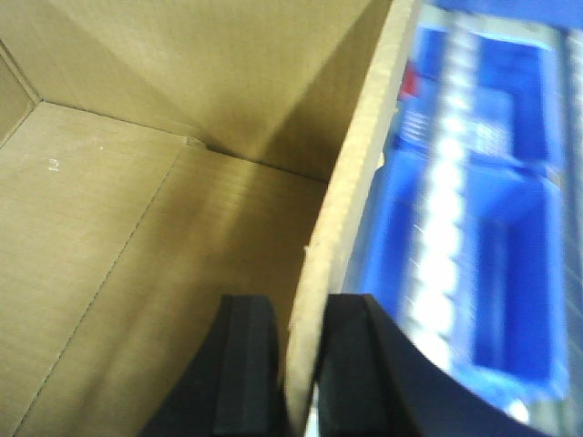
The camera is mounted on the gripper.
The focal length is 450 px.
In this picture, how far from the camera is the point at (326, 259)? No need to be exact.
4 inches.
distance camera the point at (220, 268)
No need to be exact.
12 inches.
From the camera, how far is the point at (427, 352)? No need to be exact.
14 inches.
